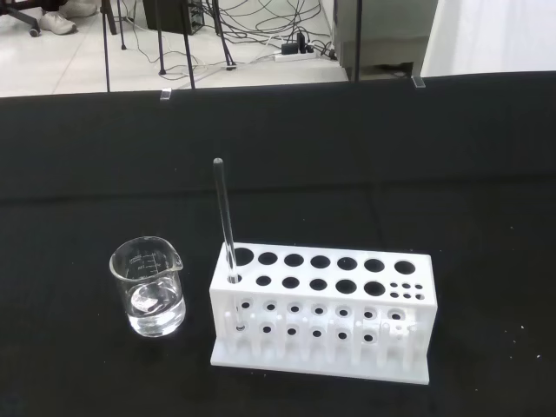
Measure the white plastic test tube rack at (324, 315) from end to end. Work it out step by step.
Actual size ≈ 22.5 cm
Opposite edges: (211, 299), (433, 320)
Apparent size = √((433 - 211)² + (320 - 299)²) = 223 px
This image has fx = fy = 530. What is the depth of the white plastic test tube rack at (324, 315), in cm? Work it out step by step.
Distance from the camera = focal length × actual size / apparent size = 530 × 22.5 / 223 = 53.5 cm
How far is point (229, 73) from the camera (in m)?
2.825
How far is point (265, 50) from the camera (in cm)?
301.6
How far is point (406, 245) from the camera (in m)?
0.706
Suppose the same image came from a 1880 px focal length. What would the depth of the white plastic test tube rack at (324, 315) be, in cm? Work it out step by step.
Distance from the camera = focal length × actual size / apparent size = 1880 × 22.5 / 223 = 189.7 cm
